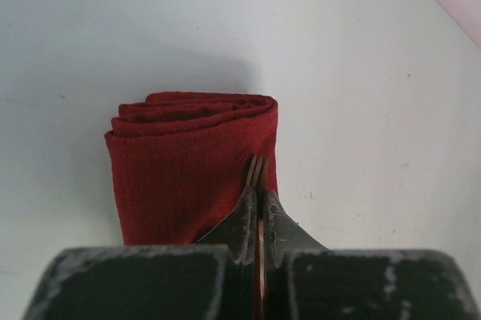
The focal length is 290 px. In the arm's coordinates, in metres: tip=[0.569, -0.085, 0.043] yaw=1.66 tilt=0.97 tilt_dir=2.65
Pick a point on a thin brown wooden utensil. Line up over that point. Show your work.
Thin brown wooden utensil: at (256, 170)
Spot straight below the gripper: (233, 186)
Gap right in the image ≈ -0.006 m, ignoring height (the point only appears right of the landing spot because of the viewpoint)
Gap up in the image ≈ 0.014 m
Image right, in the arm's axes = (cos(yaw), sin(yaw)) = (cos(1.66), sin(1.66)) = (-0.089, 0.996)
Image up, in the arm's axes = (-sin(yaw), cos(yaw)) = (-0.996, -0.089)
Move = gap right × image right + gap up × image up = -0.006 × (-0.089, 0.996) + 0.014 × (-0.996, -0.089) = (-0.013, -0.007) m
Target = tip + move = (0.569, -0.085) + (-0.013, -0.007) = (0.556, -0.092) m
Distance to move = √((-0.013)² + (-0.007)²) = 0.015 m
Lined up to begin with (within 0.02 m)? 0.015 < 0.02, so yes
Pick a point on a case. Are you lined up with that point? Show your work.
Case: at (181, 173)
Spot straight below the gripper: (233, 186)
Gap right in the image ≈ -0.043 m
Gap up in the image ≈ 0.016 m
Image right, in the arm's axes = (cos(yaw), sin(yaw)) = (cos(1.66), sin(1.66)) = (-0.089, 0.996)
Image up, in the arm's axes = (-sin(yaw), cos(yaw)) = (-0.996, -0.089)
Move = gap right × image right + gap up × image up = -0.043 × (-0.089, 0.996) + 0.016 × (-0.996, -0.089) = (-0.012, -0.044) m
Target = tip + move = (0.569, -0.085) + (-0.012, -0.044) = (0.557, -0.129) m
Distance to move = √((-0.012)² + (-0.044)²) = 0.046 m
Lined up (within 0.02 m)? 0.046 ≥ 0.02, so no
